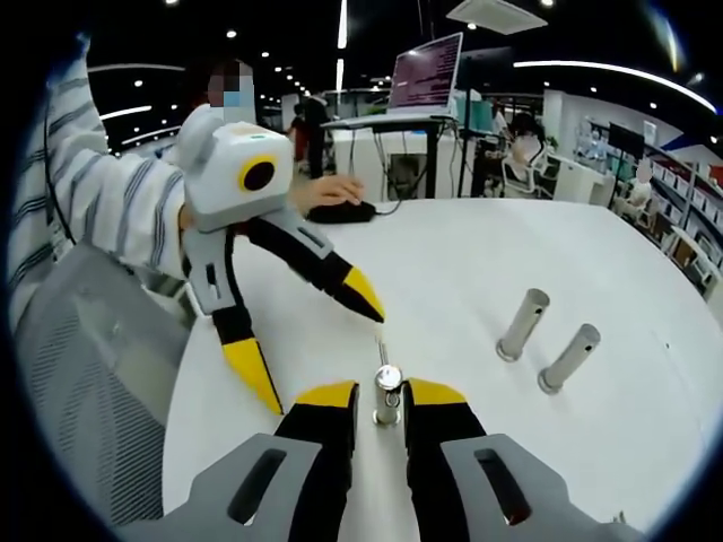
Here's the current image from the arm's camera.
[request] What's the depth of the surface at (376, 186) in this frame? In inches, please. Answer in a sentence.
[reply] The camera sees the surface at (376, 186) at a depth of 42.4 inches.
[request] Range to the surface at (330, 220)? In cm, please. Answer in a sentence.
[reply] Measured from the camera, the surface at (330, 220) is 37.7 centimetres away.
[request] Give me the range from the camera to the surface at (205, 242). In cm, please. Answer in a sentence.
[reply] Looking through the camera, the surface at (205, 242) is about 13.0 centimetres away.
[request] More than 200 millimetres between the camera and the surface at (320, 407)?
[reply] no
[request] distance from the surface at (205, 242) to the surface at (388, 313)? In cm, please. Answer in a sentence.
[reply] The straight-line distance between the surface at (205, 242) and the surface at (388, 313) is 16.6 centimetres.
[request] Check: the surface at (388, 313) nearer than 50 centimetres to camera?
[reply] yes
